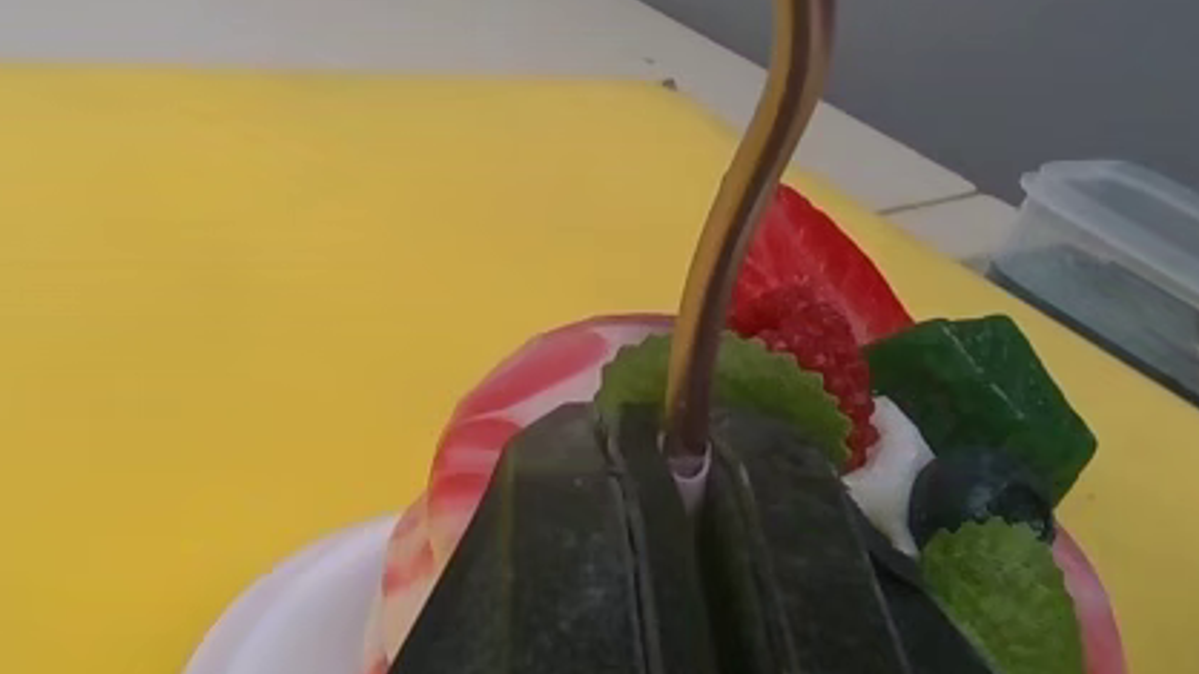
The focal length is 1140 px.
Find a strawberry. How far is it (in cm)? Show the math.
Location: (793, 322)
Edges: (765, 293), (874, 427)
Apparent span = √((874 − 765)² + (427 − 293)²) = 173 px
Physical span ≈ 1.8 cm
Distance = focal length × physical span / apparent span = 1140 × 1.8 / 173 = 11.9 cm
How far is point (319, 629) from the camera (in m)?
0.15
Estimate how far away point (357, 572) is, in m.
0.17
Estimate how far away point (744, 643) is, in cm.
6.4
